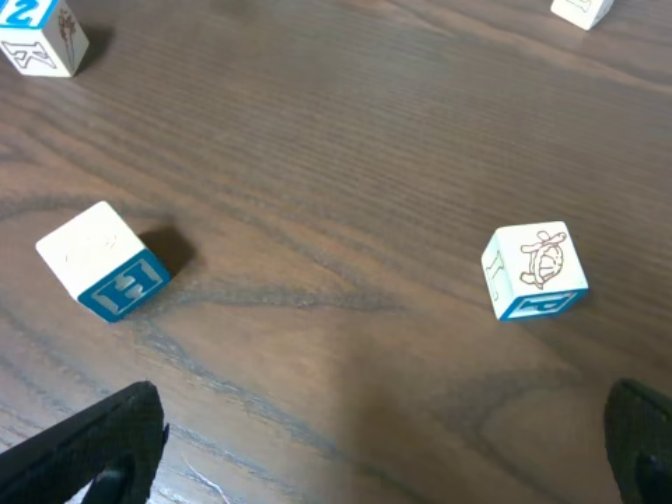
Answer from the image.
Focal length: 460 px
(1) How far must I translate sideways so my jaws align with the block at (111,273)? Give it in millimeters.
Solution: 99 mm to the left
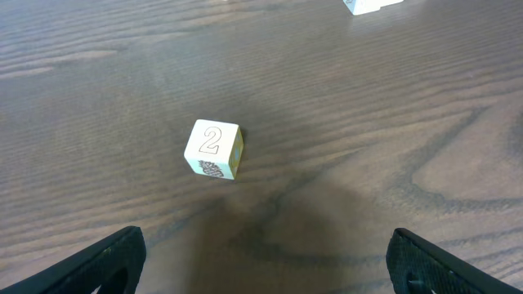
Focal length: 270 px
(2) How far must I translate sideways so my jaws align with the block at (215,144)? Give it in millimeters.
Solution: 31 mm to the left
